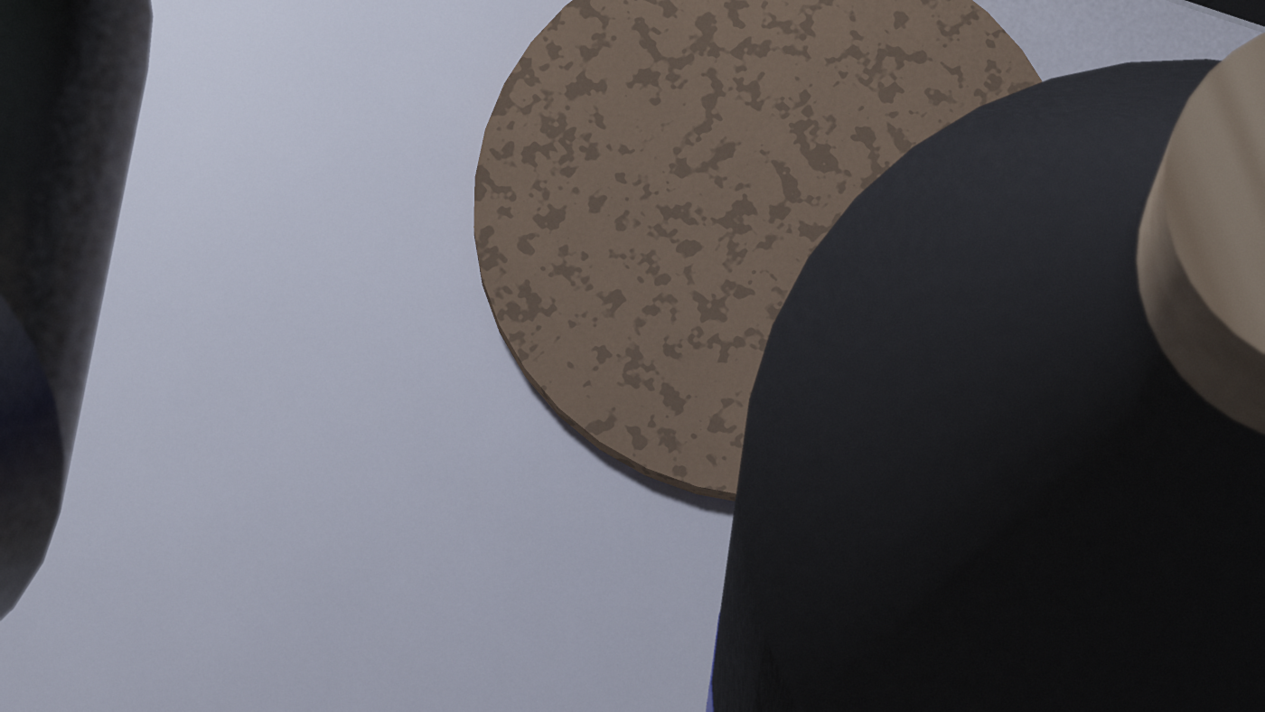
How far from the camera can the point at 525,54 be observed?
0.66 m

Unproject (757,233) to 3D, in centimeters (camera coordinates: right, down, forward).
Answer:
(1.9, -1.9, 64.8)

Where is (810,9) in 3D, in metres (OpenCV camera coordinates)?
(0.028, -0.054, 0.660)

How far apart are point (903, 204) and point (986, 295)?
0.03m

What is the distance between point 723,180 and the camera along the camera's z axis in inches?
25.62

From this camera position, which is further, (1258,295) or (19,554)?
(1258,295)

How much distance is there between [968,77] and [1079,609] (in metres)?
0.30

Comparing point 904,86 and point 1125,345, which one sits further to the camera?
point 904,86

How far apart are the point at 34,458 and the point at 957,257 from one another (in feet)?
0.39

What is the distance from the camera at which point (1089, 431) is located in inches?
13.77

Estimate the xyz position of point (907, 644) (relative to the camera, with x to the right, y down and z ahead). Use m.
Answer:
(0.024, 0.025, 0.375)

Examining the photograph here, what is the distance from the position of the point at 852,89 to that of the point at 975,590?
29.6cm

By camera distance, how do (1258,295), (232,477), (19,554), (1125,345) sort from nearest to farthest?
(19,554) < (1258,295) < (1125,345) < (232,477)

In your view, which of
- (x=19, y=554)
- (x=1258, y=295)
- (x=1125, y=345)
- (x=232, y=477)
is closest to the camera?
(x=19, y=554)

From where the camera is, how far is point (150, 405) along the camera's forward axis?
642 mm

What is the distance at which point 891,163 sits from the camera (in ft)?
2.14

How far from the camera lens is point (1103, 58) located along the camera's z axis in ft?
2.17

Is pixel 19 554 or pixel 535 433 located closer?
pixel 19 554

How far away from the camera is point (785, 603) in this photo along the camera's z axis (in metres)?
0.39

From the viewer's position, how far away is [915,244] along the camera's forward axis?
0.38m

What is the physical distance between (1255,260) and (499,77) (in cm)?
34.8

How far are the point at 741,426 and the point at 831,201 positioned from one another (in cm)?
3.9

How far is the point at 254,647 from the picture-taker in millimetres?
630
